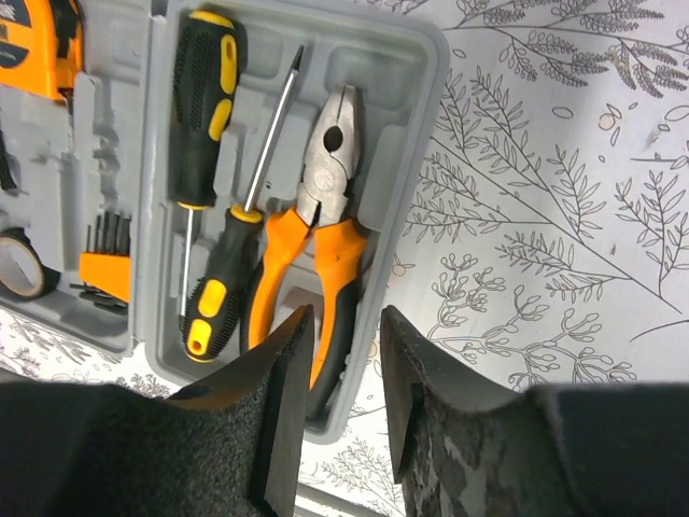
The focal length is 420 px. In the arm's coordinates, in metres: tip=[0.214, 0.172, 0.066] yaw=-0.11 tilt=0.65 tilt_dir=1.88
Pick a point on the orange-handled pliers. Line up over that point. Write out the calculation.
Orange-handled pliers: pixel (334, 150)
Going straight down, the gripper lands at: (375, 280)
Gap right in the picture ≈ -0.018 m
Gap up in the picture ≈ 0.055 m
Picture right, in the arm's axes = (cos(yaw), sin(yaw)) = (cos(-0.11), sin(-0.11)) = (0.994, -0.110)
Picture up, in the arm's axes = (-sin(yaw), cos(yaw)) = (0.110, 0.994)
Move = gap right * picture right + gap up * picture up = -0.018 * (0.994, -0.110) + 0.055 * (0.110, 0.994) = (-0.012, 0.057) m
New position = tip + move = (0.214, 0.172) + (-0.012, 0.057) = (0.202, 0.229) m
Length of the move = sqrt((-0.012)^2 + 0.057^2) = 0.058 m
Lined up before moving (within 0.02 m)? 0.058 >= 0.02, so no
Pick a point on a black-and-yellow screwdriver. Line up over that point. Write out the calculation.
Black-and-yellow screwdriver: pixel (207, 69)
Going straight down, the gripper lands at: (375, 280)
Gap right in the picture ≈ -0.072 m
Gap up in the picture ≈ 0.089 m
Picture right, in the arm's axes = (cos(yaw), sin(yaw)) = (cos(-0.11), sin(-0.11)) = (0.994, -0.110)
Picture up, in the arm's axes = (-sin(yaw), cos(yaw)) = (0.110, 0.994)
Move = gap right * picture right + gap up * picture up = -0.072 * (0.994, -0.110) + 0.089 * (0.110, 0.994) = (-0.062, 0.096) m
New position = tip + move = (0.214, 0.172) + (-0.062, 0.096) = (0.152, 0.268) m
Length of the move = sqrt((-0.062)^2 + 0.096^2) = 0.114 m
Lined up before moving (within 0.02 m)? 0.114 >= 0.02, so no
